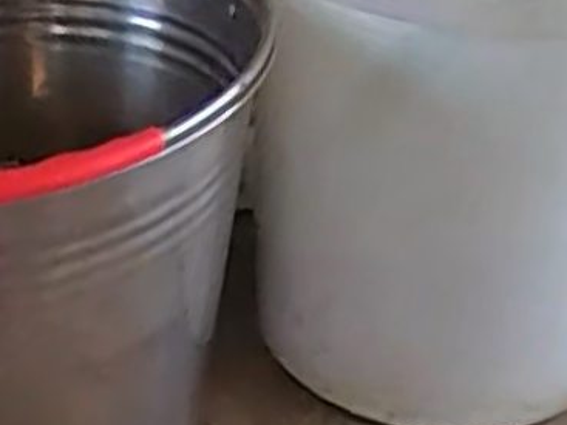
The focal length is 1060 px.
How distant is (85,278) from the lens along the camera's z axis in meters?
0.498

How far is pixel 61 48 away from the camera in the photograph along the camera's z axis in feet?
2.276

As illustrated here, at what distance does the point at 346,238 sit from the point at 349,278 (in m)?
0.033

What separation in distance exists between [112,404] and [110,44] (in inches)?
9.64

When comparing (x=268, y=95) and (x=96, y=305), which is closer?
(x=96, y=305)

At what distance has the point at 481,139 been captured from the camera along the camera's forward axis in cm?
63.6

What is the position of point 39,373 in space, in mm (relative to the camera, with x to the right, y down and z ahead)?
(-125, 82, 534)

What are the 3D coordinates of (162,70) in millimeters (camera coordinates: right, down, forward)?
(-79, -92, 694)

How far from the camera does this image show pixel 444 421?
0.748 meters

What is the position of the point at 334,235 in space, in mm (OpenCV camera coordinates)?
(34, 16, 716)

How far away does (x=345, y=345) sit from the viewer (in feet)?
2.495

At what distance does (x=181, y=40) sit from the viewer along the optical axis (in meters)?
0.679

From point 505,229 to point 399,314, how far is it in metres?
0.101

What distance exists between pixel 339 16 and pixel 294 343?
0.910 feet

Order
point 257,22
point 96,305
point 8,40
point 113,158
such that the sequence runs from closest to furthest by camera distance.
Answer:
point 113,158, point 96,305, point 257,22, point 8,40

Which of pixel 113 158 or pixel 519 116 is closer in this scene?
pixel 113 158

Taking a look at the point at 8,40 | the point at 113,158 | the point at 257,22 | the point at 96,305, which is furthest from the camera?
the point at 8,40

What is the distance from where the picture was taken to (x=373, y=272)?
726mm

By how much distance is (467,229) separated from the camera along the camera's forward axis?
688mm

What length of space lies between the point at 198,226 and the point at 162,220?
0.049 meters

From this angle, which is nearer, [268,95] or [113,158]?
[113,158]

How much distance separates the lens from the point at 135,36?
689mm

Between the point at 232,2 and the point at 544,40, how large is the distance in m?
0.179
